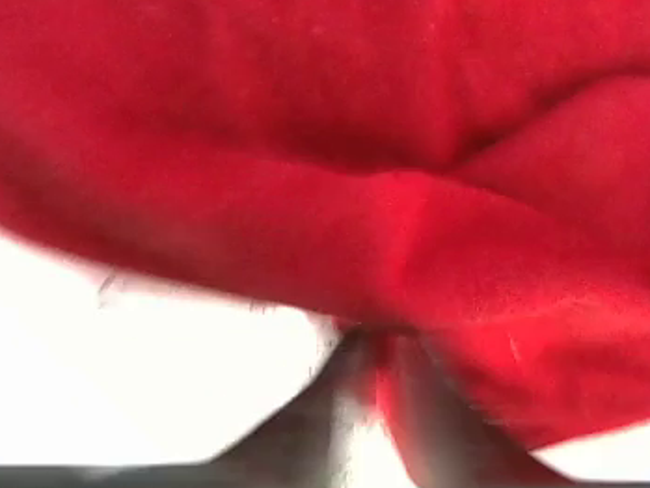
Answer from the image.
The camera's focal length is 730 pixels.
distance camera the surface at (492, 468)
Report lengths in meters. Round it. 0.08
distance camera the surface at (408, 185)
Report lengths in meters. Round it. 0.16
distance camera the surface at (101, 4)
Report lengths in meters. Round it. 0.15
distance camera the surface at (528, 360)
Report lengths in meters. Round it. 0.19
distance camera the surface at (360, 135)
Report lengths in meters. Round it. 0.17
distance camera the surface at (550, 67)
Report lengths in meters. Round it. 0.18
